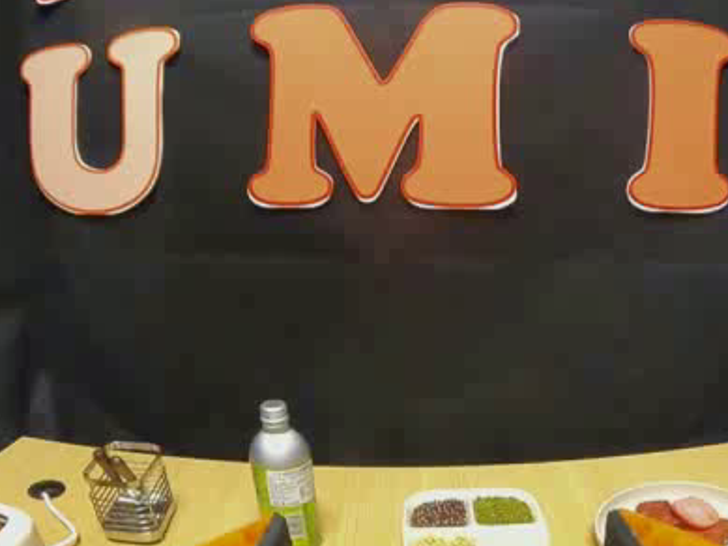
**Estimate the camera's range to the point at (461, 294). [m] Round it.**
0.84m

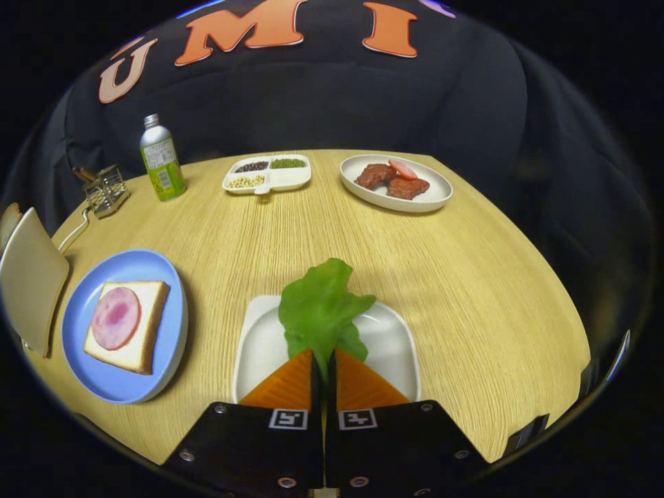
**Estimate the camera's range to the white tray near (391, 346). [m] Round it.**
0.16m

